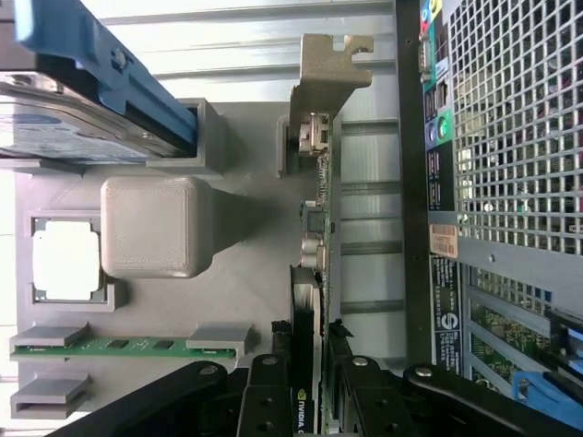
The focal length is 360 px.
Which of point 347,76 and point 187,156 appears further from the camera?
point 187,156

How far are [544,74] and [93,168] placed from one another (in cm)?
24.4

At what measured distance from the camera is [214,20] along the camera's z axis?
24.4cm

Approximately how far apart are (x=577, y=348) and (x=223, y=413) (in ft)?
0.336

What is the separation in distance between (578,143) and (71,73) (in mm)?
142

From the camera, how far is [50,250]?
0.226m

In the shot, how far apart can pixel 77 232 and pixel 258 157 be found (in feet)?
0.405

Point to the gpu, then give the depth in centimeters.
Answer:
[311,273], 15.1 centimeters

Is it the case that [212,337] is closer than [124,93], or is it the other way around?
[124,93]

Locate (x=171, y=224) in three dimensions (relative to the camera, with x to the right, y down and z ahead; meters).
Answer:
(-0.033, 0.002, 0.098)

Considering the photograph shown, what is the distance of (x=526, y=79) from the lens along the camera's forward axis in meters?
0.125

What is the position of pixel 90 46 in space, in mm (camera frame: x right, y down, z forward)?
(-53, -45, 95)

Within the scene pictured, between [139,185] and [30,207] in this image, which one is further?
[30,207]

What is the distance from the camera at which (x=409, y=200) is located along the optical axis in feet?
0.738

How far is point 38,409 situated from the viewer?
0.220 meters

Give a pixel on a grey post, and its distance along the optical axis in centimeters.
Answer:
[153, 228], 9.8 centimeters

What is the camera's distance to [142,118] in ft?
0.454

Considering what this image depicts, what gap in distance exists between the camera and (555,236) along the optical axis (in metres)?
0.113

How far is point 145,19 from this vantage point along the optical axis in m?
0.245
